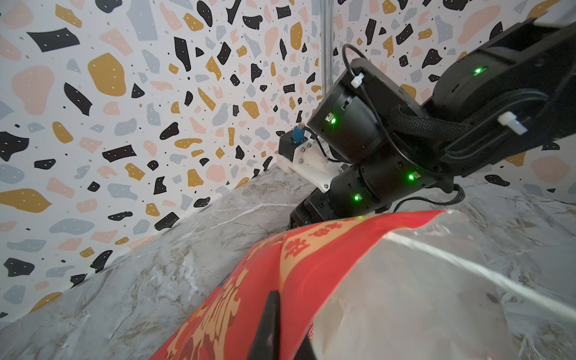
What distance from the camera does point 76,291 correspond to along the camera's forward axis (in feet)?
1.310

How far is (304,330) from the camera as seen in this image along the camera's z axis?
0.065 metres

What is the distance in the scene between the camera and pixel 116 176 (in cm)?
43.6

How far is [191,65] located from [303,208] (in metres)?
0.422

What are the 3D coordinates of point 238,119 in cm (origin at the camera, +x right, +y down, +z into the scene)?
(-13.5, -18.4, 57.8)

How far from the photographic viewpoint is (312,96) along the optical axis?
75.1cm

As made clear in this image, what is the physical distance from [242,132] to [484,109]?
54.4cm

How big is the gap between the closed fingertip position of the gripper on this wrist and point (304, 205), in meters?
0.156

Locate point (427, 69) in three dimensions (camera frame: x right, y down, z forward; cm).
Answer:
(38.5, -29.9, 54.2)

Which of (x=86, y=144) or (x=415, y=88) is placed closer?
(x=86, y=144)

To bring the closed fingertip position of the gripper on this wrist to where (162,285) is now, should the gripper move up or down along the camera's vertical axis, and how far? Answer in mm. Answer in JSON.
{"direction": "down", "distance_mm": 125}

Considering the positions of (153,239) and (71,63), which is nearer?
(71,63)

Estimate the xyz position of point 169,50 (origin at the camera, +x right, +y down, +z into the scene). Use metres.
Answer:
(-0.240, -0.269, 0.420)

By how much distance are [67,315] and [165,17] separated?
55.6 cm

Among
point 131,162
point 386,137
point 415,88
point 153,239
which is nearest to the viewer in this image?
point 386,137

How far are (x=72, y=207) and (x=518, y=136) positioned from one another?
2.093ft

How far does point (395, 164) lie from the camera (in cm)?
17.2

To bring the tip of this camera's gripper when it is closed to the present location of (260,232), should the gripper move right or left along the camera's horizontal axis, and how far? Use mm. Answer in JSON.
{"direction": "left", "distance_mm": 55}

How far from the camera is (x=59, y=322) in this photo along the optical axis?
355 millimetres

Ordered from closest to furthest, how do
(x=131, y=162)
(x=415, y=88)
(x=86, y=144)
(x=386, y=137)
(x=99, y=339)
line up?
(x=386, y=137) → (x=99, y=339) → (x=86, y=144) → (x=131, y=162) → (x=415, y=88)

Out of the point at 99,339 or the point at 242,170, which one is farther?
the point at 242,170

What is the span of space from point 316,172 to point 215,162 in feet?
1.292

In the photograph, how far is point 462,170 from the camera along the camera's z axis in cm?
14.9

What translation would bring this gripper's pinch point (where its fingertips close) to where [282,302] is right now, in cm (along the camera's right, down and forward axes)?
(-0.1, -0.7, -1.4)

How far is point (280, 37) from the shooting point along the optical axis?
0.581 meters

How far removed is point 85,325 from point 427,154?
0.553 m

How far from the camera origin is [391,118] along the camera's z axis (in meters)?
0.160
